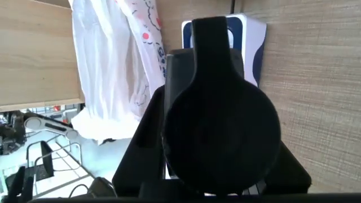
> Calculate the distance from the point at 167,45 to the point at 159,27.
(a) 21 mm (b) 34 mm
b
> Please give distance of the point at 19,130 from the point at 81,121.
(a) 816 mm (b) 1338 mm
b
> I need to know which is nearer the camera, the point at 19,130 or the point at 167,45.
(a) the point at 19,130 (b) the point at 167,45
b
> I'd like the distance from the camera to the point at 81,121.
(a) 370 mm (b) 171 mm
a
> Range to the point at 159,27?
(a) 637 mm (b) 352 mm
b
